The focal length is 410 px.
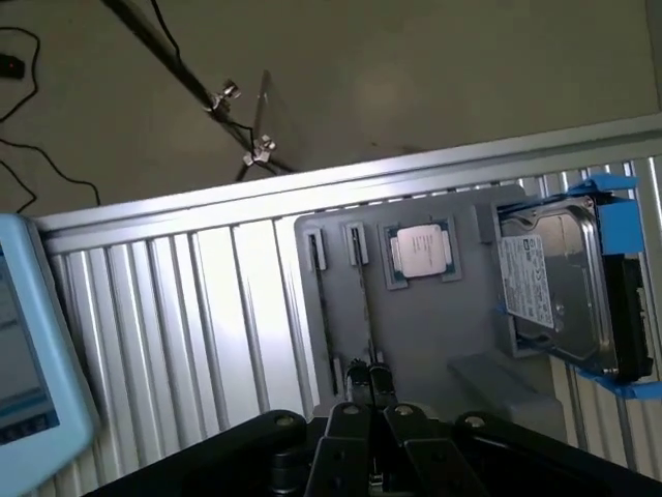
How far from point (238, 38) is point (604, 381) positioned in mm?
1260

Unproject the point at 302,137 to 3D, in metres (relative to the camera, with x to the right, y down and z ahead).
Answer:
(-0.080, -0.334, 1.175)

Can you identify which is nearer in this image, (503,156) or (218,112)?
(503,156)

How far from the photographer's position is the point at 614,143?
0.363 meters

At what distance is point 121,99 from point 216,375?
111.7 centimetres

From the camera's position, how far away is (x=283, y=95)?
1.179 metres

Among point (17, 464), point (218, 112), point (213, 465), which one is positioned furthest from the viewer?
point (218, 112)

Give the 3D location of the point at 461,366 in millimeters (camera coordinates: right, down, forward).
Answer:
(107, 92, 329)

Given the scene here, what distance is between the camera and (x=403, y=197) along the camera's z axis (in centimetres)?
36.5

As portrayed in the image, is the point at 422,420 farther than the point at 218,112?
No

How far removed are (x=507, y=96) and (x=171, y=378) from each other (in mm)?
1179

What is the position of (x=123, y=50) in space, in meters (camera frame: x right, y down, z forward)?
(-0.611, -0.599, 1.189)

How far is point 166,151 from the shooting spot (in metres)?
1.182

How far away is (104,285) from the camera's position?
1.205 ft

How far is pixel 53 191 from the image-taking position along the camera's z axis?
46.48 inches

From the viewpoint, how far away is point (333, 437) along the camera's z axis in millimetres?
89

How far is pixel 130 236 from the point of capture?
36.6 cm

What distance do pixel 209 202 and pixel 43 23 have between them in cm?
127.8

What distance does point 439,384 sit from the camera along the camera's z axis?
0.353 meters

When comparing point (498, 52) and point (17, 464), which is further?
point (498, 52)

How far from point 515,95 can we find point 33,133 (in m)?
1.416

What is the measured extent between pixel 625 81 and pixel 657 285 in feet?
3.577

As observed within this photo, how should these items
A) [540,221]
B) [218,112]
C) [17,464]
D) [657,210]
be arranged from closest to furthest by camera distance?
[540,221] → [17,464] → [657,210] → [218,112]
